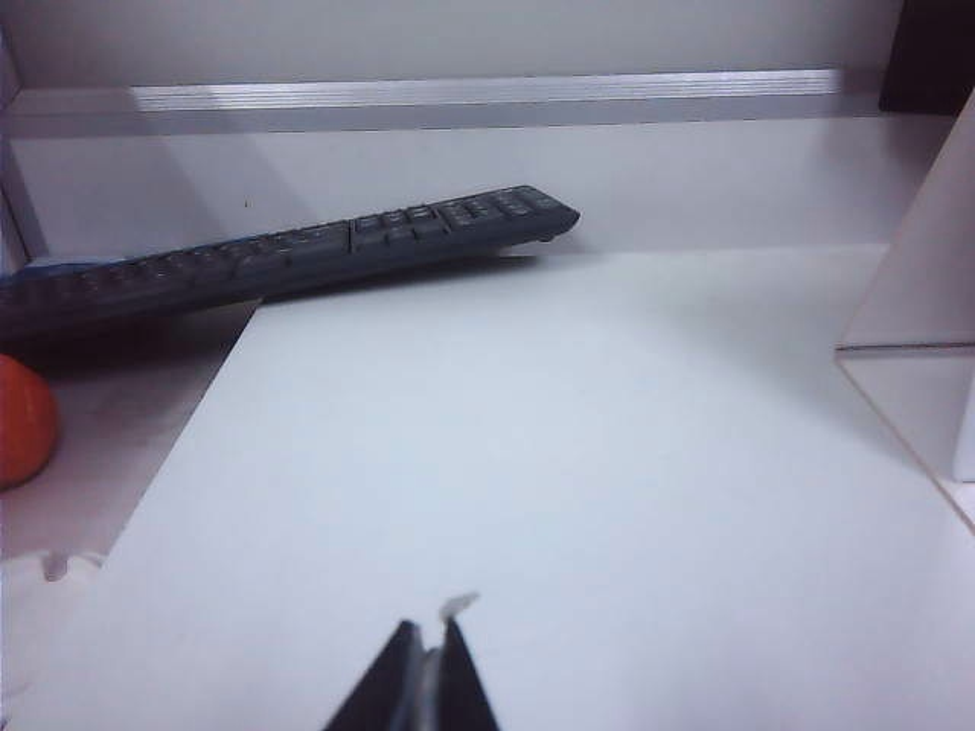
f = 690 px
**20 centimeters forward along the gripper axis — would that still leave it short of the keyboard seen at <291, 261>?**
yes

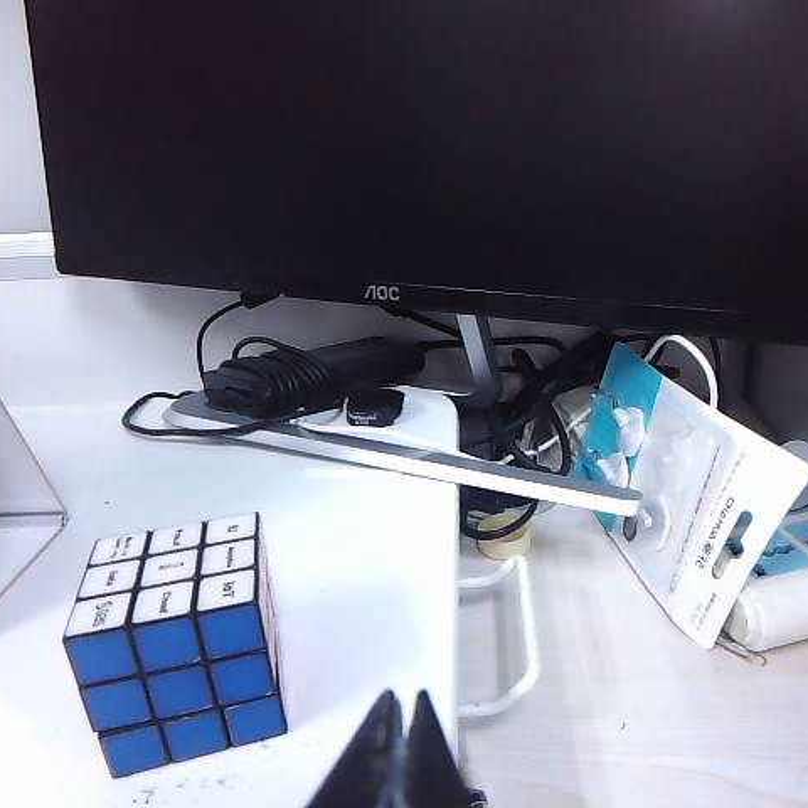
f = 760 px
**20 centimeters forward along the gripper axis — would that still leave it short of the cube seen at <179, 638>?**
no

